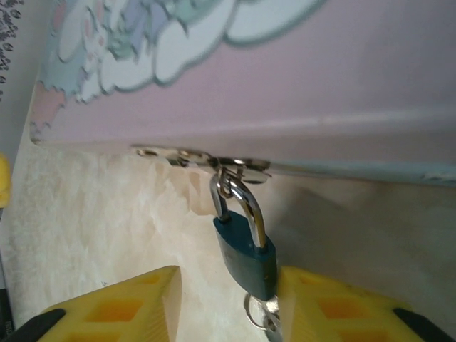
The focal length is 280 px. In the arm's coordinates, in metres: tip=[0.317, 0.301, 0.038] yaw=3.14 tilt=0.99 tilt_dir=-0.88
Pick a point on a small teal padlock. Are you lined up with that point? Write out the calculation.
Small teal padlock: pixel (247, 249)
Going straight down, the gripper lands at: (234, 279)
Offset right in the image ≈ 0.013 m
Offset up in the image ≈ 0.010 m
Image right, in the arm's axes = (cos(yaw), sin(yaw)) = (cos(3.14), sin(3.14)) = (-1.000, 0.002)
Image up, in the arm's axes = (-sin(yaw), cos(yaw)) = (-0.002, -1.000)
Move = offset right × image right + offset up × image up = 0.013 × (-1.000, 0.002) + 0.010 × (-0.002, -1.000) = (-0.013, -0.010) m
Goal = tip + move = (0.317, 0.301) + (-0.013, -0.010) = (0.304, 0.291) m
Distance to move = √((-0.013)² + (-0.010)²) = 0.016 m
Lined up (within 0.02 m)? 0.016 < 0.02, so yes
